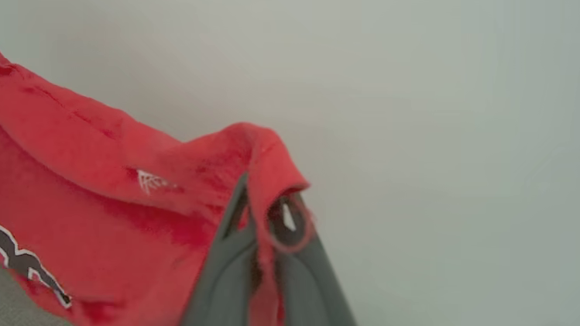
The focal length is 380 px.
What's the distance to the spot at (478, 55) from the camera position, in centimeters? 23.7 centimeters
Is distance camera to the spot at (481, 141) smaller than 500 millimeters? Yes
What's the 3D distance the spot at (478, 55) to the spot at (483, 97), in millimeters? 27 millimeters
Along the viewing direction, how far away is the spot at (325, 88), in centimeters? 27.9 centimeters
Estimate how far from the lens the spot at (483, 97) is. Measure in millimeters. 248 millimeters
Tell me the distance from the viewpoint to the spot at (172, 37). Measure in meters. 0.300 meters
